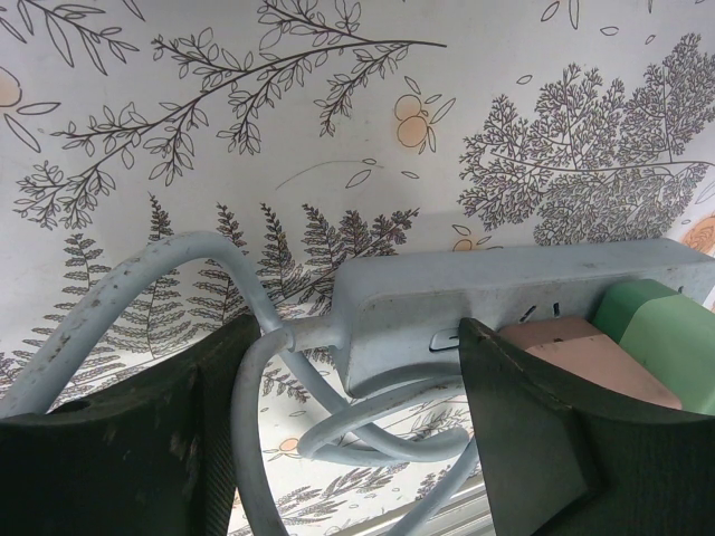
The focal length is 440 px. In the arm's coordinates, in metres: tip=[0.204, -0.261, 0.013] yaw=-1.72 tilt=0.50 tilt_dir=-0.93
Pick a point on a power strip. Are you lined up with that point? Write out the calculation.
Power strip: at (400, 306)
Where the gripper would land: (356, 323)
Error right in the image ≈ 0.010 m
Error up in the image ≈ 0.014 m
Image right, in the arm's axes = (cos(yaw), sin(yaw)) = (cos(-1.72), sin(-1.72)) = (-0.149, -0.989)
Image up, in the arm's axes = (-sin(yaw), cos(yaw)) = (0.989, -0.149)
Move = error right × image right + error up × image up = 0.010 × (-0.149, -0.989) + 0.014 × (0.989, -0.149) = (0.012, -0.012) m
Target = tip + move = (0.204, -0.261) + (0.012, -0.012) = (0.216, -0.273) m
Length of the move = √(0.012² + (-0.012)²) = 0.017 m
Lined up (within 0.02 m)? 0.017 < 0.02, so yes
